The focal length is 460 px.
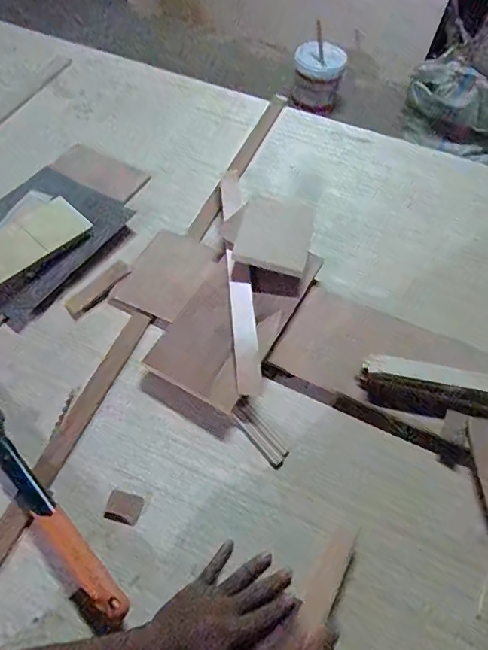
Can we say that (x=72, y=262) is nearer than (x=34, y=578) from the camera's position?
No

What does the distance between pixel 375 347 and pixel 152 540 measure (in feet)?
1.467

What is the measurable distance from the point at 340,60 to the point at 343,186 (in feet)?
5.082

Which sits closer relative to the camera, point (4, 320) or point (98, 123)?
point (4, 320)

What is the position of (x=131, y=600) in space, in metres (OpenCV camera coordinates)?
(-0.135, 0.332, 0.551)

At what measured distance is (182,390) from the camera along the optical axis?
69.5 cm

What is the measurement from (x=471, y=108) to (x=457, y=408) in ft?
5.088

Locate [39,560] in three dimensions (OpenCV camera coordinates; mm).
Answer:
(-254, 293, 571)

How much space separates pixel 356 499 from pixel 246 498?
15.6cm

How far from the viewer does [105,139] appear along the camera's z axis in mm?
1172

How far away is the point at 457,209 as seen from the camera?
1072 mm

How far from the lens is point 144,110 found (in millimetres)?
1185

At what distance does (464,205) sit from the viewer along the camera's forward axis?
1069 millimetres

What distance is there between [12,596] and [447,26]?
2.662 m

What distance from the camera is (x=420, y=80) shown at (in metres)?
1.801

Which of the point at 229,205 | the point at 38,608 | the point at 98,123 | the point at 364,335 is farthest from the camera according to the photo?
the point at 98,123

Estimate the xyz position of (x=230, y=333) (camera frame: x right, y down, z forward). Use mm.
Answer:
(-21, 14, 731)

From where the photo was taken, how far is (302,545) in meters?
0.617

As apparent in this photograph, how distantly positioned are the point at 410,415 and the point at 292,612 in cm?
32.4

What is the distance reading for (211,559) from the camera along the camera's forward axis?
0.592 m

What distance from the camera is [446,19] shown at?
2146 mm

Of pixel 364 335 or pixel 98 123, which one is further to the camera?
pixel 98 123

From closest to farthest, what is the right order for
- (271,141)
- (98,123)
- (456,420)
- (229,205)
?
(456,420)
(229,205)
(271,141)
(98,123)
